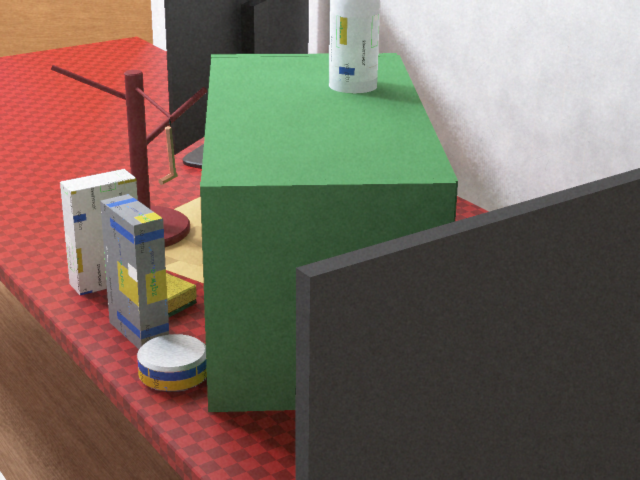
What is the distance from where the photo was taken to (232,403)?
1.29 metres

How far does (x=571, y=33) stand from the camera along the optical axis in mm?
1661

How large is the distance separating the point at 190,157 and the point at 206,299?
0.81 m

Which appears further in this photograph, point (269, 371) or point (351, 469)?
point (269, 371)

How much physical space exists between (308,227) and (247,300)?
11.0cm

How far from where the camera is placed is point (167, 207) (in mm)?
1798

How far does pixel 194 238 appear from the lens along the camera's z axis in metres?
1.73

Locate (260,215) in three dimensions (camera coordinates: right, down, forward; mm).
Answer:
(-63, -26, 1197)

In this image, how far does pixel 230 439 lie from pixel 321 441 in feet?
1.04

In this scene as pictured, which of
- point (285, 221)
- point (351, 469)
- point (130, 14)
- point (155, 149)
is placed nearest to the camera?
point (351, 469)

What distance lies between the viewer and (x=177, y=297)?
59.09 inches

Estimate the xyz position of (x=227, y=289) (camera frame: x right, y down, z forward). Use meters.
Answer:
(-0.101, 0.054, 1.232)

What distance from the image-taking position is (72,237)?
152.4 cm

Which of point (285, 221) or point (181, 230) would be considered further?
point (181, 230)

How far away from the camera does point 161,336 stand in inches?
54.51

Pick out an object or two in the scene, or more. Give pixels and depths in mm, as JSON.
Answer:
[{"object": "box", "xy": [135, 269], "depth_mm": 1370}, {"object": "can", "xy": [172, 363], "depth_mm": 1327}]

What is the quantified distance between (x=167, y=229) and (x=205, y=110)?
0.26 meters

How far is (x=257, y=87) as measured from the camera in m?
1.50
